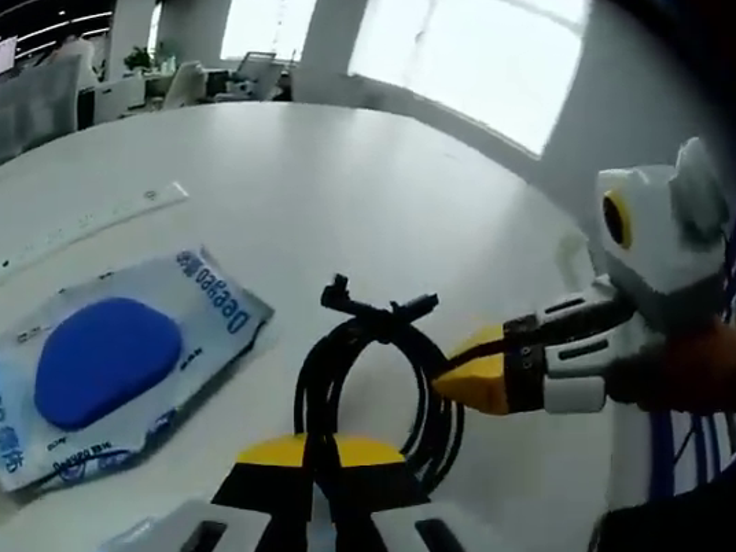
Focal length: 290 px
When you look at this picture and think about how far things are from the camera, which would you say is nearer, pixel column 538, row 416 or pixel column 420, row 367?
Pixel column 420, row 367.
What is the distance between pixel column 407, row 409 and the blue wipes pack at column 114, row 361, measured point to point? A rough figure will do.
About 19 cm.
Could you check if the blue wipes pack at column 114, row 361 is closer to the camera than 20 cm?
Yep.
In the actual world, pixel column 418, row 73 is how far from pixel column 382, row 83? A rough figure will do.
About 33 cm.
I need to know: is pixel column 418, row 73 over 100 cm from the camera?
Yep.
